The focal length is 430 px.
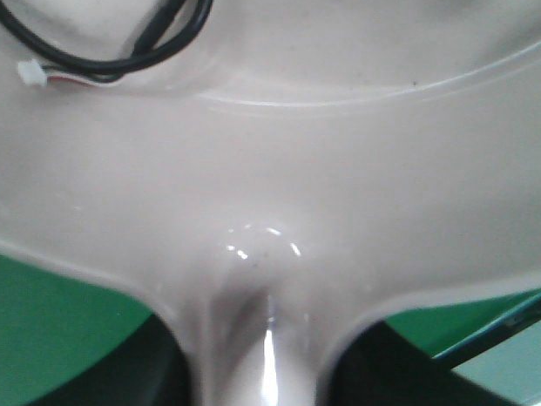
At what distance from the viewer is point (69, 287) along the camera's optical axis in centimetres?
23.2

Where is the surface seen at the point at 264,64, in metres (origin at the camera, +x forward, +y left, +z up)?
(0.120, 0.002, 0.039)

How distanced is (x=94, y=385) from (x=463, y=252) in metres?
0.091

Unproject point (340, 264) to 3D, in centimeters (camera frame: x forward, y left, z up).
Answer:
(10.6, -1.7, -1.5)

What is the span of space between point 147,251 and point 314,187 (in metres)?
0.047

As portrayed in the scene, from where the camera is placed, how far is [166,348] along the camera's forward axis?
0.081 m

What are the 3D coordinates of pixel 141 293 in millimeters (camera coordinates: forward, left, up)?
(99, 29, -21)

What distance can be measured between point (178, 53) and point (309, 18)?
0.121ft

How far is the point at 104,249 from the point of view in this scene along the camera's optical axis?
10.1 cm

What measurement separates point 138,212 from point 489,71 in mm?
99

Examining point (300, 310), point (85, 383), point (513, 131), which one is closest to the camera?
point (85, 383)

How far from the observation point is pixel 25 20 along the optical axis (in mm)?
103

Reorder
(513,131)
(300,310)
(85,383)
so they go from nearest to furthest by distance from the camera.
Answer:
(85,383) → (300,310) → (513,131)

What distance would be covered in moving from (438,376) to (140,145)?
8.7cm

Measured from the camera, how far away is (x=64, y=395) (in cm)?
6.3

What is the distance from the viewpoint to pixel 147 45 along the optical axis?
0.366ft

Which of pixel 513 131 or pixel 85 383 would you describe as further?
pixel 513 131

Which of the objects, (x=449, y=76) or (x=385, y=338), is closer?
(x=385, y=338)

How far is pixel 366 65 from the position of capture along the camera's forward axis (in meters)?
0.119

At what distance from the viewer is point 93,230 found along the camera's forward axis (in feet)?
0.330

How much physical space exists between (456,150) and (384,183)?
0.80 inches

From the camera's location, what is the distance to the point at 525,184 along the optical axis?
0.350ft

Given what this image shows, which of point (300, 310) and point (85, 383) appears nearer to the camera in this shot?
point (85, 383)
